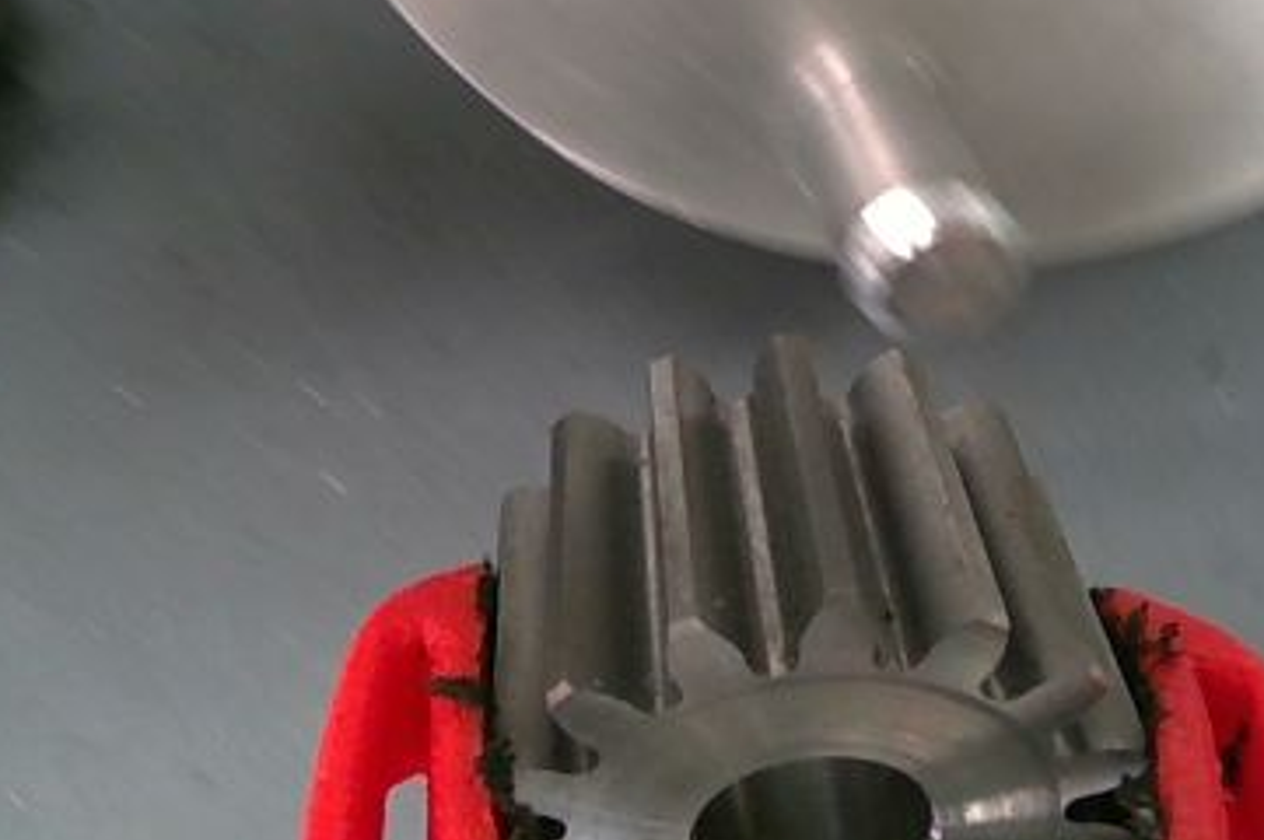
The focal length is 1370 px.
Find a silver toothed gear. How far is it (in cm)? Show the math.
Position in the image: (810, 691)
Endpoints: (497, 717), (1101, 634)
Size in pixels = sqrt((1101 - 497)^2 + (717 - 634)^2) = 610 px
True size: about 3.6 cm
Depth = focal length * true size / size in pixels = 1370 * 3.6 / 610 = 8.1 cm
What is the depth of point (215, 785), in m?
0.19
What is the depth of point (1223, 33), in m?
0.13
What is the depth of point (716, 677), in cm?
7.6
